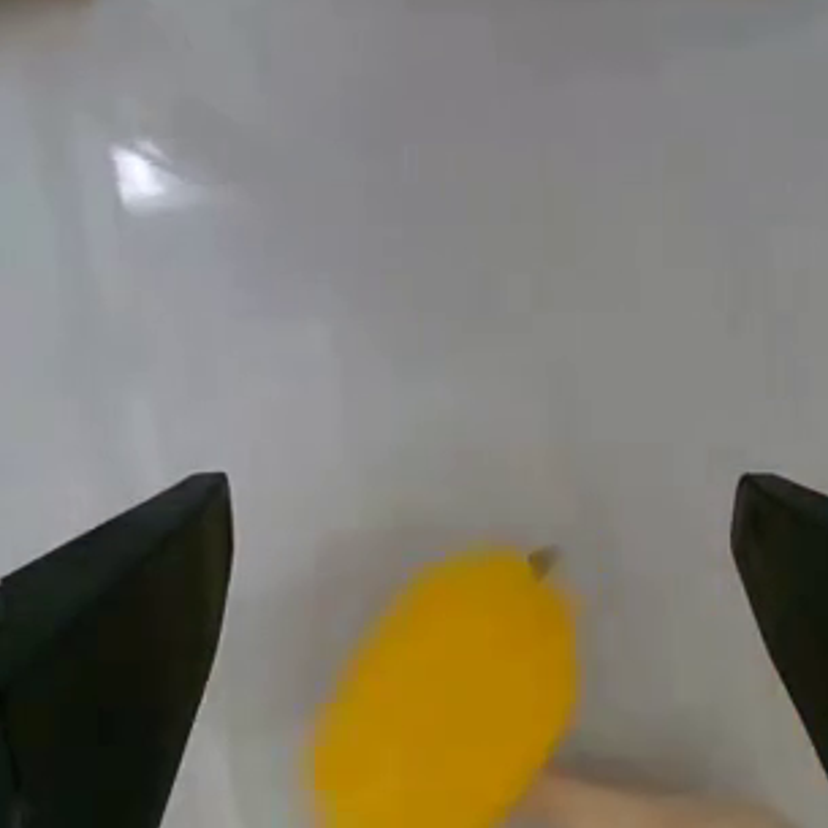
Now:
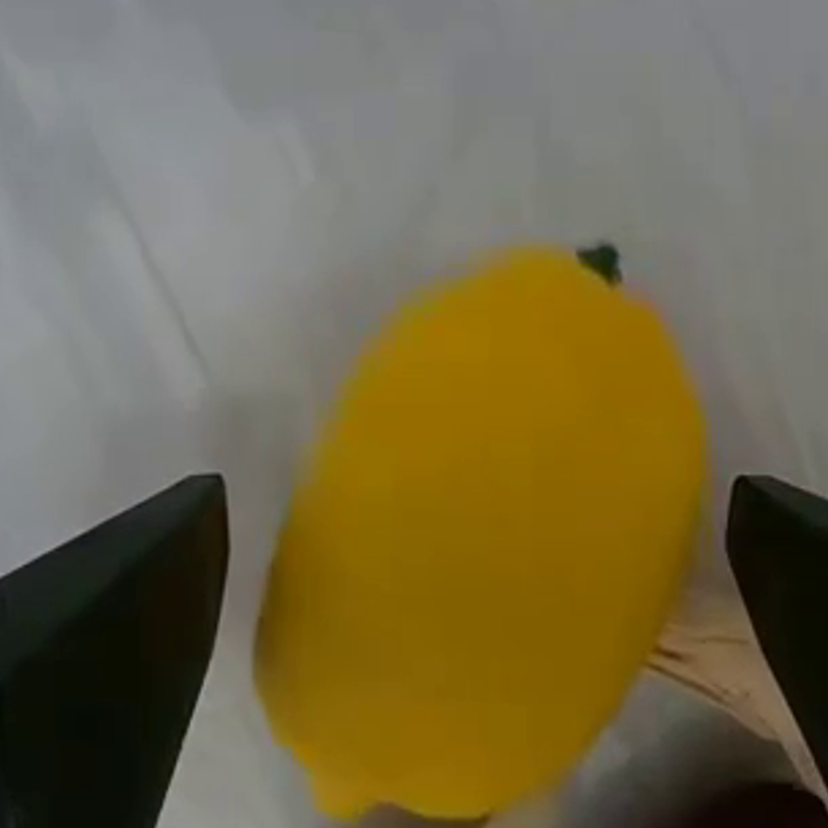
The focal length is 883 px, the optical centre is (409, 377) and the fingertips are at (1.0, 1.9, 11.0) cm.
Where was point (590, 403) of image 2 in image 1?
[522, 656]
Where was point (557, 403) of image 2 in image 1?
[504, 653]
